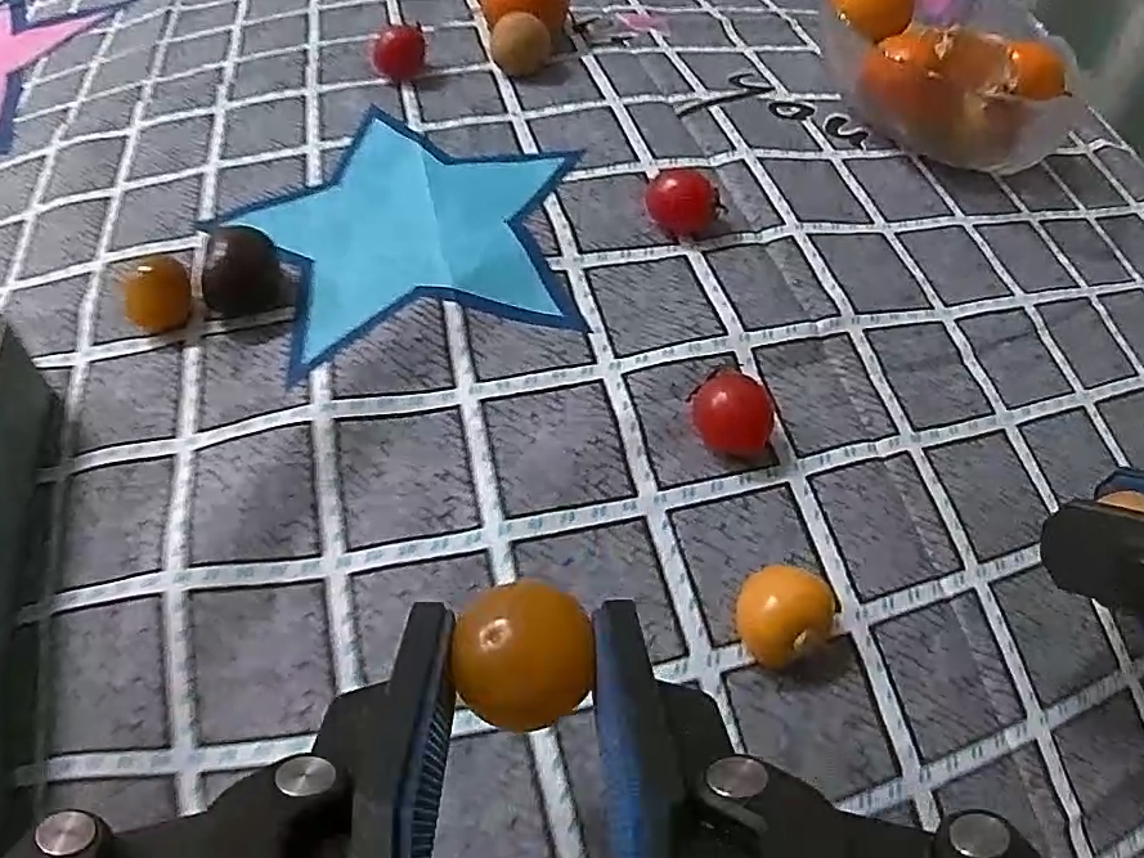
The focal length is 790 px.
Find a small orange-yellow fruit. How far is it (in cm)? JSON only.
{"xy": [524, 656], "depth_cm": 11.0}
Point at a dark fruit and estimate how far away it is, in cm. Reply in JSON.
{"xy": [241, 270], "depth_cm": 21.9}
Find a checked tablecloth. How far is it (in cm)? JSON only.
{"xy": [904, 341], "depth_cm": 22.5}
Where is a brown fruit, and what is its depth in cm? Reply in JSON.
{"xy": [520, 41], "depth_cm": 29.6}
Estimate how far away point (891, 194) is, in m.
0.270
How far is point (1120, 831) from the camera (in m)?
0.136
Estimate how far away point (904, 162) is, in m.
0.282
